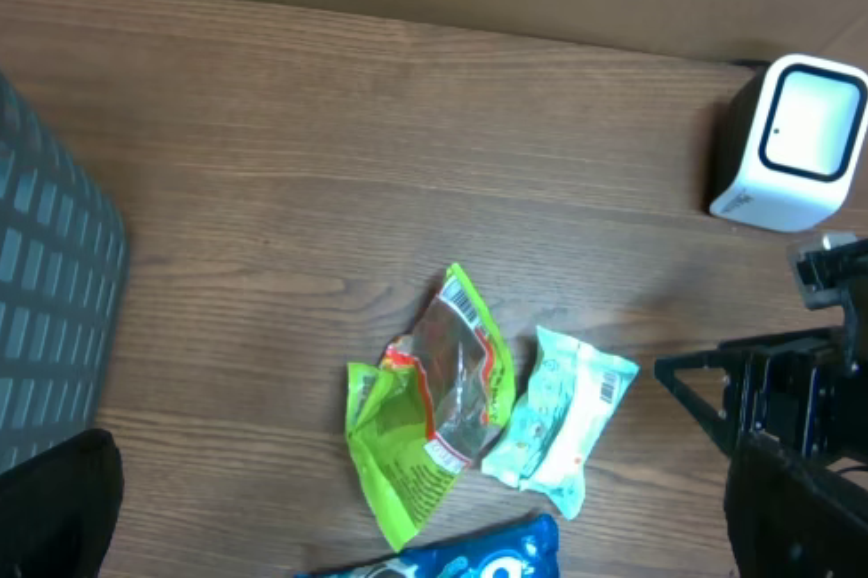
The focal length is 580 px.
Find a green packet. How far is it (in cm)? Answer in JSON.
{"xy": [433, 399], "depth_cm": 40.8}
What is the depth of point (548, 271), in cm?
49.5
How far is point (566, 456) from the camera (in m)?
0.428
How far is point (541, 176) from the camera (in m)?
0.516
